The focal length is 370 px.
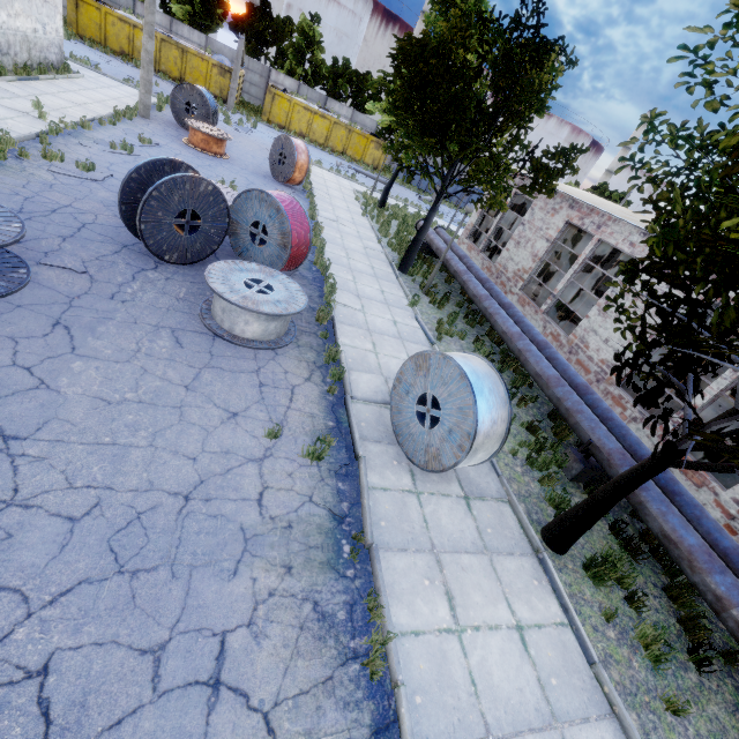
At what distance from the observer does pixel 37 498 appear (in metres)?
4.00

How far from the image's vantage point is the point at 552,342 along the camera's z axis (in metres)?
13.7

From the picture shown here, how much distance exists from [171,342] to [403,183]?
3622cm

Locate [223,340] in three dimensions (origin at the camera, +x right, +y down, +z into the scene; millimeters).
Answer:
(-2885, -581, 7297)

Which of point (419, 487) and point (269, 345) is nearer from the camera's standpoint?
point (419, 487)

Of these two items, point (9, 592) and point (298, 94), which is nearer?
point (9, 592)

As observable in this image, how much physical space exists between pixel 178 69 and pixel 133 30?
338 cm

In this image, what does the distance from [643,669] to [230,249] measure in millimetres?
12193

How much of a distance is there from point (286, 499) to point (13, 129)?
14.1 m

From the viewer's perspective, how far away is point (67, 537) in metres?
3.84

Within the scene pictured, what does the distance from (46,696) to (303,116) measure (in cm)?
3897

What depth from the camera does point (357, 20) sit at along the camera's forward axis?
57750mm

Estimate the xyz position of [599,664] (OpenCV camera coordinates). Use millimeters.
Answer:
(3098, 3967, 4969)

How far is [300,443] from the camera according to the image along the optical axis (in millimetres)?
5988

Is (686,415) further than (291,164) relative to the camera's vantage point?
No

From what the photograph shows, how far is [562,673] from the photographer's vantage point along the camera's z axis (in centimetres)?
482

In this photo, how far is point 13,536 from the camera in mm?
3670

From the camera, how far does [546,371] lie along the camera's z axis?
958 cm

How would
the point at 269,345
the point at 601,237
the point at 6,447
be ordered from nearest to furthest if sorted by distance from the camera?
1. the point at 6,447
2. the point at 269,345
3. the point at 601,237

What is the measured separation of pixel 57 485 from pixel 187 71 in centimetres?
3747

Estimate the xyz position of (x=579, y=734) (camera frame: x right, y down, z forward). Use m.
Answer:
(2.45, 4.28, 4.33)

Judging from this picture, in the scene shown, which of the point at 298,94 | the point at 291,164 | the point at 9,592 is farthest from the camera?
the point at 298,94

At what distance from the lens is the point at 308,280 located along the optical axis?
36.1 feet
